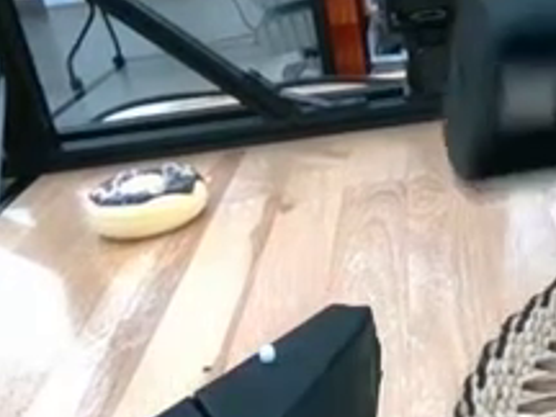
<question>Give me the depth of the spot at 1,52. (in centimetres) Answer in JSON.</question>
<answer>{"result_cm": 76.3}</answer>
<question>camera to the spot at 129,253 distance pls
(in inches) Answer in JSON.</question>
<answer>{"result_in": 23.8}</answer>
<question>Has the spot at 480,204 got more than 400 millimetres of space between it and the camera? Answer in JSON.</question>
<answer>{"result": true}</answer>
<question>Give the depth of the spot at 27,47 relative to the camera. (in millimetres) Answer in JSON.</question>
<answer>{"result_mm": 773}</answer>
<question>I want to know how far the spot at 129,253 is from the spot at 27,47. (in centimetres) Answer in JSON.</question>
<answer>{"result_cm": 26.0}</answer>
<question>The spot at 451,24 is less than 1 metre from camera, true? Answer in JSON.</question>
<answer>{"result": true}</answer>
